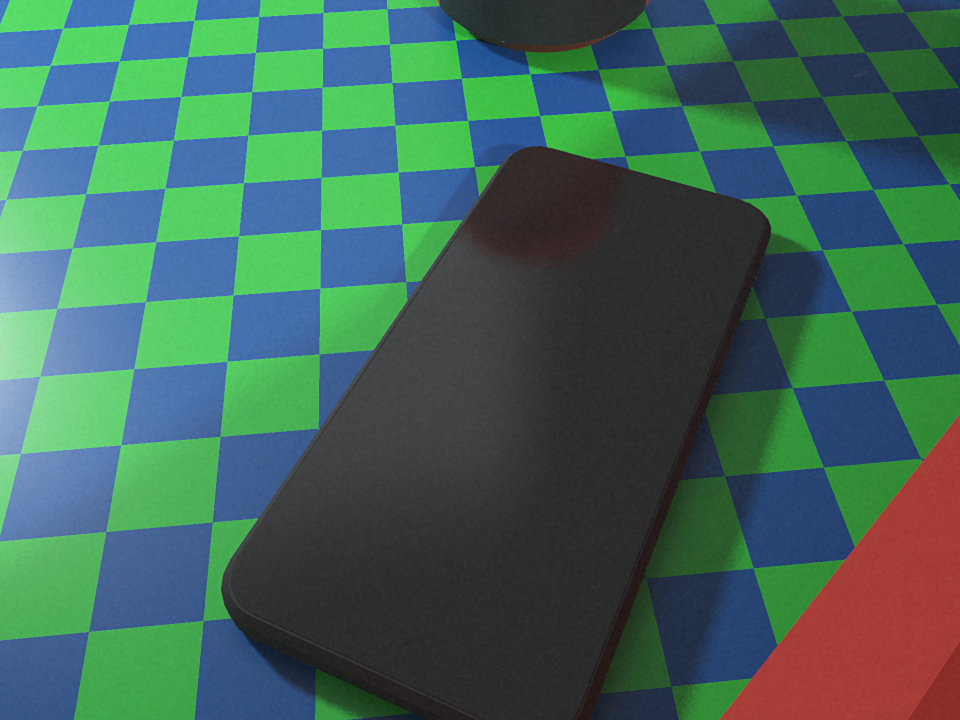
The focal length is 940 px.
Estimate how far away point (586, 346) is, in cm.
19.9
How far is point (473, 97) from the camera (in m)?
0.270
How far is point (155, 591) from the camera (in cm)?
17.3
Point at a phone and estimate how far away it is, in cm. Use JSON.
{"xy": [508, 447], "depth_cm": 18.3}
